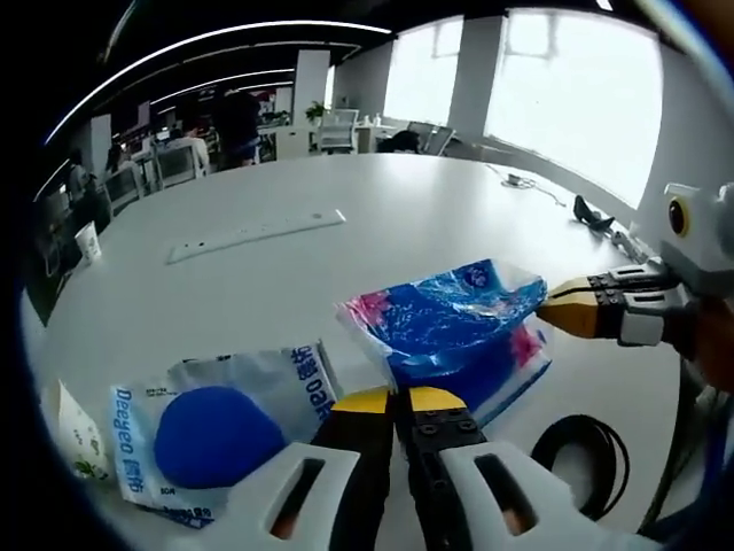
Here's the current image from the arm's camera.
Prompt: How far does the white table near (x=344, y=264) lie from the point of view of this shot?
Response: I'd estimate 283mm.

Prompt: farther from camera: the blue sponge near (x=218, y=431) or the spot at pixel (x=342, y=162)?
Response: the spot at pixel (x=342, y=162)

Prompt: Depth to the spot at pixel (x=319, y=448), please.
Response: 59mm, roughly.

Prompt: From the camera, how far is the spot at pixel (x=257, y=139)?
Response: 1865mm or so.

